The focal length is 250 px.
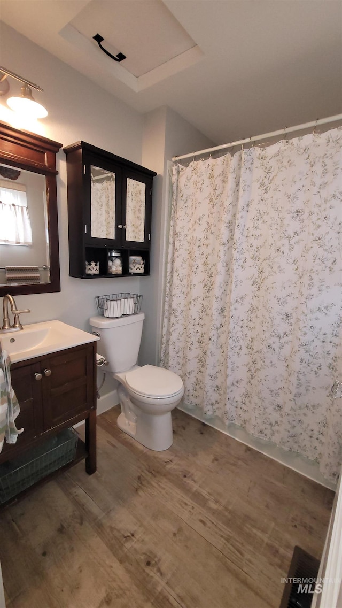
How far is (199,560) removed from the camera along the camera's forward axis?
110 cm

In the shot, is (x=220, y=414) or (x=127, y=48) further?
(x=220, y=414)

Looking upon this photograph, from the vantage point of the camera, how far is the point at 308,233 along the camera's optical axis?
1.36 meters

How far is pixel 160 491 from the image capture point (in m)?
1.41

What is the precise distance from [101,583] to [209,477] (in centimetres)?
73

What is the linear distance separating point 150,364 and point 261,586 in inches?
52.9

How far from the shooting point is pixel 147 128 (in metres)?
1.92

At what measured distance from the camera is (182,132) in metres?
1.96

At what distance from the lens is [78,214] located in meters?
1.54

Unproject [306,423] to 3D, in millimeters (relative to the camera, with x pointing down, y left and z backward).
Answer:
(720, -819, -1499)

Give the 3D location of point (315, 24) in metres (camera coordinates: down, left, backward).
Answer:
(-1.27, -0.66, -1.13)

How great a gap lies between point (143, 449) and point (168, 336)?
0.84 meters

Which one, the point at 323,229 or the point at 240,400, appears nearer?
the point at 323,229

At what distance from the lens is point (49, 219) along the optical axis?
1485mm

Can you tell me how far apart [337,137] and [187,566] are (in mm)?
2113

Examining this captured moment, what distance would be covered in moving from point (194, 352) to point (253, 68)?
1.82 metres

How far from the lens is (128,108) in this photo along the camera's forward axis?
5.99 feet

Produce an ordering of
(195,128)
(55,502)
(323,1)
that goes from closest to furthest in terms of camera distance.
(323,1), (55,502), (195,128)

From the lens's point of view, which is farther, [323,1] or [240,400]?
[240,400]

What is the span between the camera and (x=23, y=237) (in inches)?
55.3

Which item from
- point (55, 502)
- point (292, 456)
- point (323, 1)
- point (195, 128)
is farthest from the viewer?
point (195, 128)

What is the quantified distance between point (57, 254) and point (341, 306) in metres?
1.67

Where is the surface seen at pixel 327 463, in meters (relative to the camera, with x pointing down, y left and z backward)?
(0.91, -0.90, -1.42)
